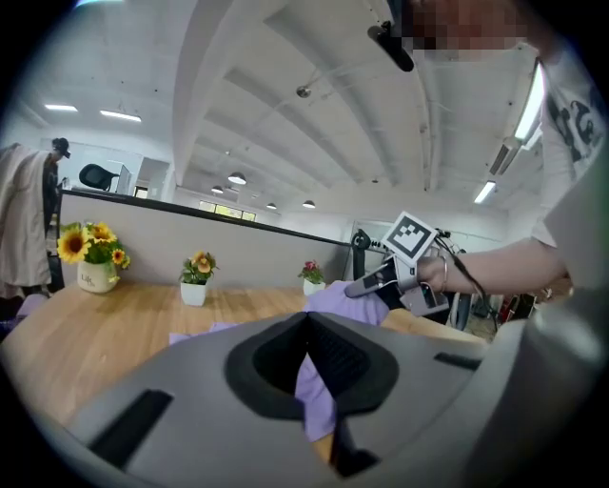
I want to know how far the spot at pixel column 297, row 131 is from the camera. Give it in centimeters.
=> 306.0
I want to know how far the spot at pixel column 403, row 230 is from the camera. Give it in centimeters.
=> 19.6
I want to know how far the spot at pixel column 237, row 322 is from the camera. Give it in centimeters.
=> 31.4
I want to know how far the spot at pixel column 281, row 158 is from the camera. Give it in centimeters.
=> 438.5
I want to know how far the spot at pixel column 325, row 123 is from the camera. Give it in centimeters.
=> 273.5
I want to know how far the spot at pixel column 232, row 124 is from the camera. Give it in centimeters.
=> 287.7
